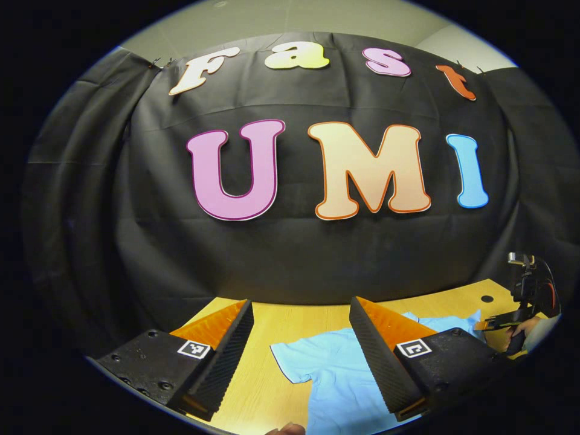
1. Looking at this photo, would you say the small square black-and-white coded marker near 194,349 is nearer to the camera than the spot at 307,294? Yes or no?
Yes
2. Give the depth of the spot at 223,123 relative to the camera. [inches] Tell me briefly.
The spot at 223,123 is at a depth of 19.8 in.
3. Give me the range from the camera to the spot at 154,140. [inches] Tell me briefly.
The estimated depth of the spot at 154,140 from the camera is 21.0 in.
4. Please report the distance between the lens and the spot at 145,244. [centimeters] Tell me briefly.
Along the camera's viewing axis, the spot at 145,244 is 53.8 cm out.
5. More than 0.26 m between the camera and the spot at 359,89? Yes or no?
Yes
